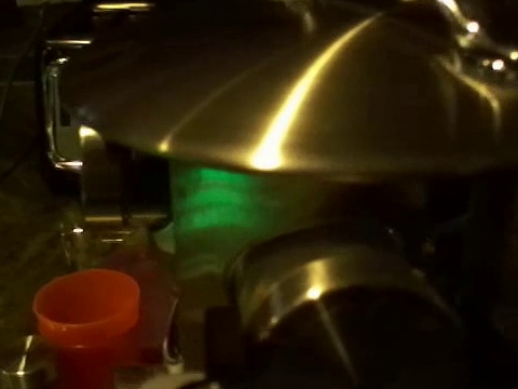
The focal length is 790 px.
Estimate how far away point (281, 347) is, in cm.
14.6
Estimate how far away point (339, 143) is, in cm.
14.9
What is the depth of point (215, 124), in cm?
15.9
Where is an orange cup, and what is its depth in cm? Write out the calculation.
Location: (85, 306)
Opposite edges: (40, 335), (131, 335)
Span in the image = 131 - 40 = 91 px
Physical span ≈ 6.2 cm
Depth = focal length × physical span / span in the image = 790 × 6.2 / 91 = 53.8 cm
